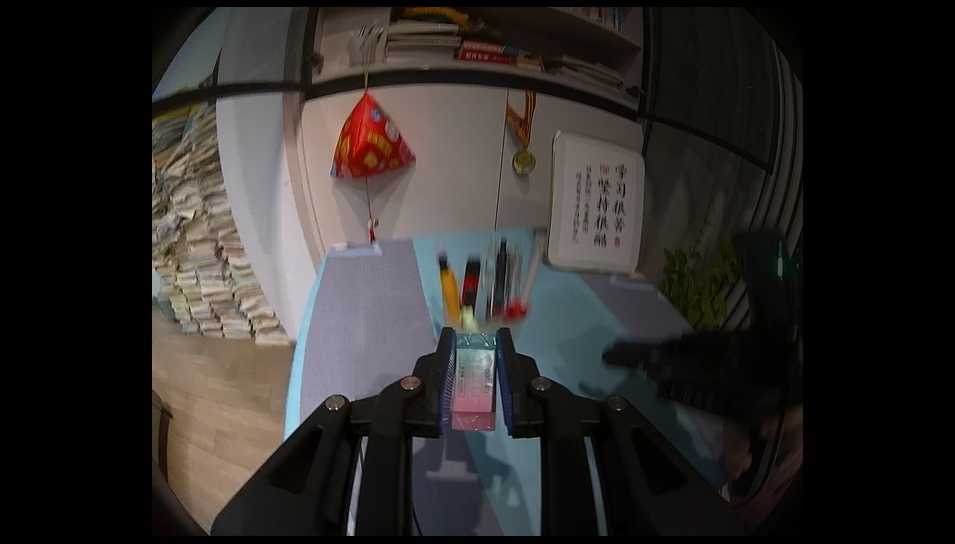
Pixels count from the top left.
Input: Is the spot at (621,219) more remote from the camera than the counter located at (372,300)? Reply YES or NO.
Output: YES
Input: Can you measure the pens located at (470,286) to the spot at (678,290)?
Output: That's roughly 59.5 centimeters.
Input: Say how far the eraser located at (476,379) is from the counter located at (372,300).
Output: 27.0 centimeters or so.
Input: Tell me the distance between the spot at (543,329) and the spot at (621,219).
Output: Roughly 26.2 centimeters.
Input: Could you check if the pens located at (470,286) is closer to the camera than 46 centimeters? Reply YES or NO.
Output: YES
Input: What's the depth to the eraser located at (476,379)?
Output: About 10.1 centimeters.
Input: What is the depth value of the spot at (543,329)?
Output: 31.1 centimeters, roughly.
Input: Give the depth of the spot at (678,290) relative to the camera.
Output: It's roughly 49.9 centimeters from the lens.
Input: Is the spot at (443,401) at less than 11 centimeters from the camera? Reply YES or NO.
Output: YES
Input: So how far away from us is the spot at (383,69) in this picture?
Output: The depth is 41.4 centimeters.
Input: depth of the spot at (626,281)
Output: 40.3 centimeters.
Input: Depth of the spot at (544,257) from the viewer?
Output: I'd estimate 44.5 centimeters.
